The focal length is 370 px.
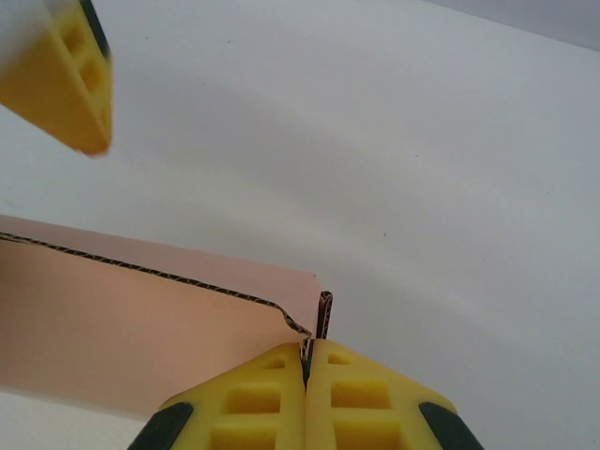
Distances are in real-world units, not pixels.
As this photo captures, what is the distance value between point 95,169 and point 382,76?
0.875ft

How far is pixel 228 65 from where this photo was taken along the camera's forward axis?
35.9 centimetres

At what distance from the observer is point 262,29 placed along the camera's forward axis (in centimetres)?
39.8

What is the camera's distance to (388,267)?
23.5cm

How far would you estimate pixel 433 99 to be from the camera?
13.15 inches

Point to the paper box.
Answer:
(141,328)

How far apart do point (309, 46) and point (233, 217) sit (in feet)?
0.745

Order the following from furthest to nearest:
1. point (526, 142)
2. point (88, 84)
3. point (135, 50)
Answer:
point (135, 50), point (526, 142), point (88, 84)

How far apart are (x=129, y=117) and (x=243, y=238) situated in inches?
6.37

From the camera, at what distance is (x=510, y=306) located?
8.72 inches

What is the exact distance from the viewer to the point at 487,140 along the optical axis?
0.305 m

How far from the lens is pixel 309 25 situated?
1.326 ft

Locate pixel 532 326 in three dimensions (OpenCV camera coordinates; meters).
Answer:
(0.137, 0.060, 0.215)

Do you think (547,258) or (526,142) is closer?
(547,258)

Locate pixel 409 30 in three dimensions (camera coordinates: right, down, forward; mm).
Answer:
(119, -215, 403)

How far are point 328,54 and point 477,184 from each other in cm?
20.2

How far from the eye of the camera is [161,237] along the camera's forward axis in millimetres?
243
